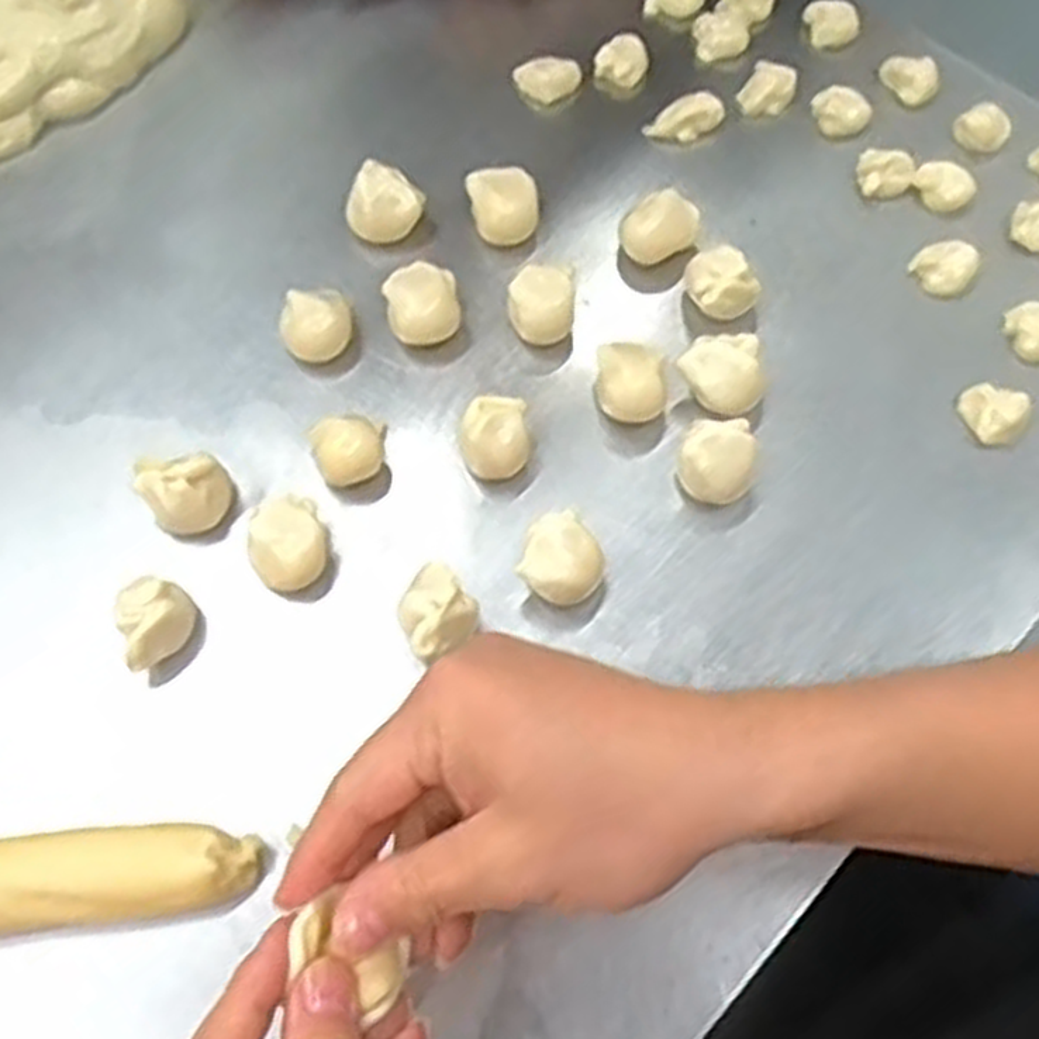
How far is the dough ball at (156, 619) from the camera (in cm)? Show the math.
Endpoints: (148, 576), (148, 671)
Physical size ≈ 3.8 cm
Apparent size = 671 - 576 = 95 px
Focal length ≈ 1100 px
Depth = focal length * physical size / apparent size = 1100 * 3.8 / 95 = 44.0 cm
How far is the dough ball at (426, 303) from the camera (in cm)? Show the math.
Endpoints: (421, 260), (421, 348)
Physical size ≈ 4.0 cm
Apparent size = 348 - 260 = 88 px
Depth = focal length * physical size / apparent size = 1100 * 4.0 / 88 = 50.0 cm
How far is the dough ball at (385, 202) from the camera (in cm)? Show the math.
Endpoints: (398, 169), (368, 244)
Physical size ≈ 3.9 cm
Apparent size = sqrt((398 - 368)^2 + (244 - 169)^2) = 81 px
Depth = focal length * physical size / apparent size = 1100 * 3.9 / 81 = 53.0 cm
